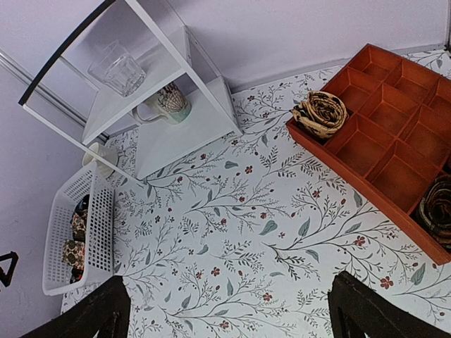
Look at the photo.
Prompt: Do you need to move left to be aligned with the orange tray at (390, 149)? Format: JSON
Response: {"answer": false}

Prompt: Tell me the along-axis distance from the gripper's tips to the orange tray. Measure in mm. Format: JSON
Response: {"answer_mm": 223}

